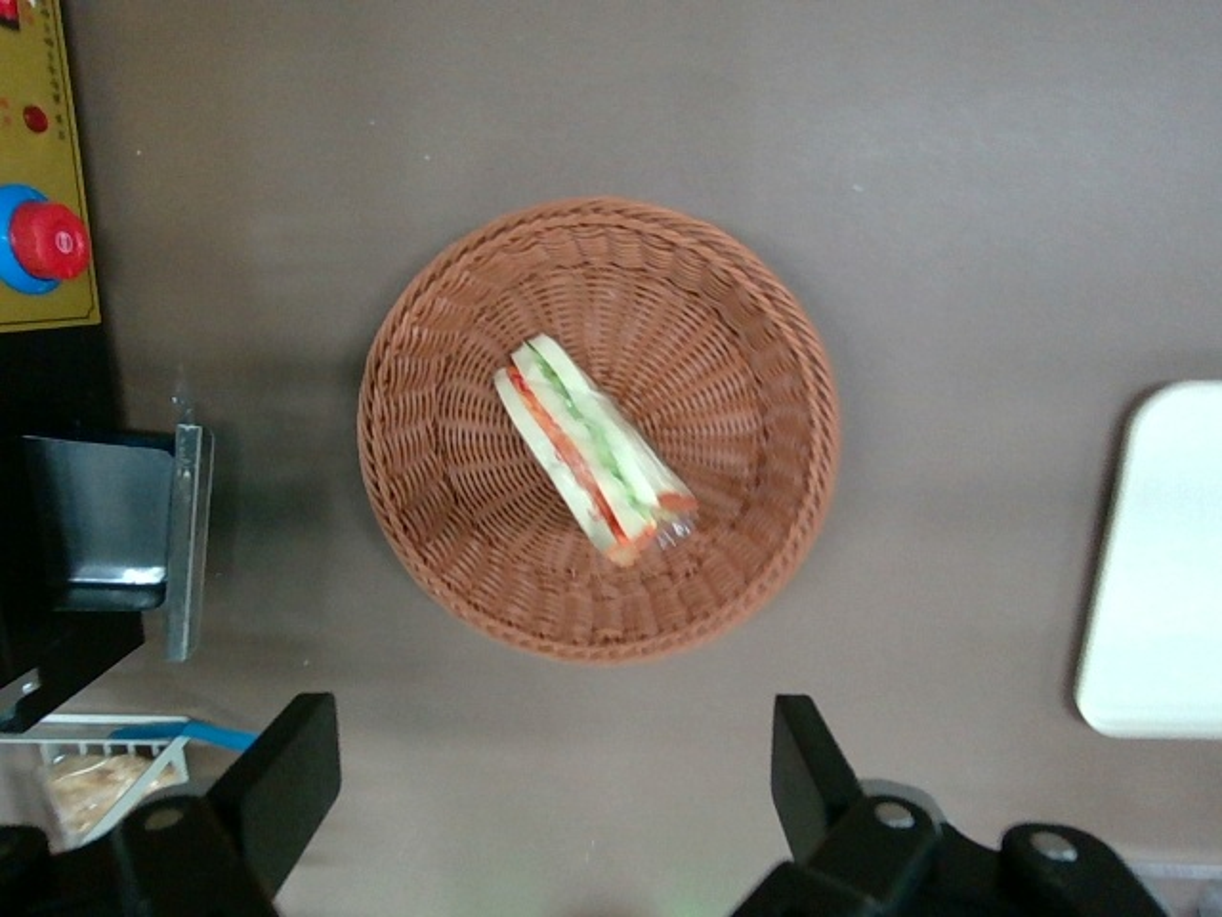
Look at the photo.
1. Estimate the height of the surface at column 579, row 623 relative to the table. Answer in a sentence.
It's 0.038 m up.
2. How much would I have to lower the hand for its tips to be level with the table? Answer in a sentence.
The tips are 0.351 m up.
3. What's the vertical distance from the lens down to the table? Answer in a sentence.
The camera is at 0.492 m.
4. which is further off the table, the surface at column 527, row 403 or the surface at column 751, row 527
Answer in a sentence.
It's the surface at column 527, row 403.
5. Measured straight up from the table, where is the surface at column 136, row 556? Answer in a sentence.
It's 0.070 m up.
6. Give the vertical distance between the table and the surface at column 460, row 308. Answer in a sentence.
It's 0.029 m up.
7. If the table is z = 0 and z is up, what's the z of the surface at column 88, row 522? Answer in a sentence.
Its height is 0.080 m.
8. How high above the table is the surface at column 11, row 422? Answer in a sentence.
It's 0.102 m up.
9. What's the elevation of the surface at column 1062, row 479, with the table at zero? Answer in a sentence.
It's 0.000 m up.
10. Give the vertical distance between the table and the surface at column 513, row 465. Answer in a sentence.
Its height is 0.016 m.
